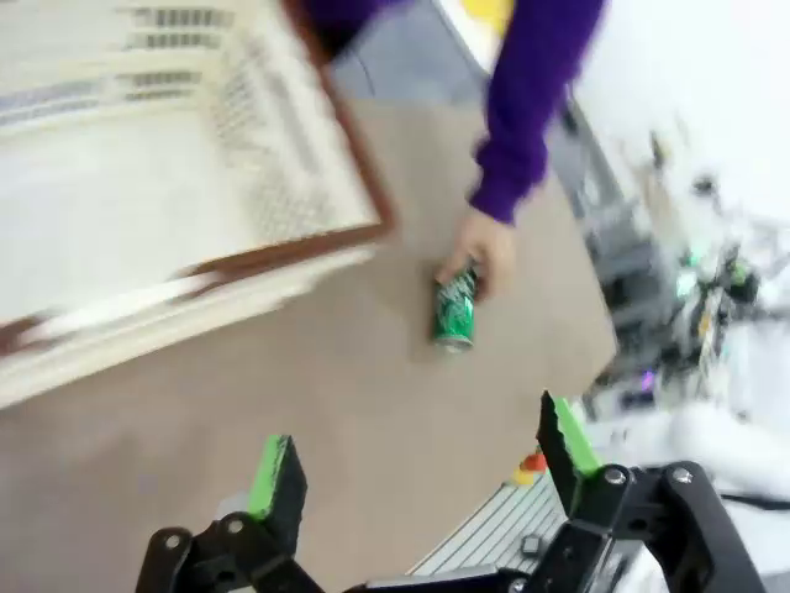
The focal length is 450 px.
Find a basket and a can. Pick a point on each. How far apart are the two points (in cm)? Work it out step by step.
Basket: pixel (187, 162), depth ≈ 41.8 cm
Can: pixel (456, 310), depth ≈ 54.5 cm
Difference in the image plane ≈ 33.1 cm
Depth difference = 54.5 - 41.8 = 12.7 cm
Straight-line distance = sqrt(difference in the image plane^2 + depth difference^2) = sqrt(33.1^2 + 12.7^2) = 35.5 cm
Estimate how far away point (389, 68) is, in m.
2.010
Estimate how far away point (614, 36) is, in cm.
310.6
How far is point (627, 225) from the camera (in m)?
3.048
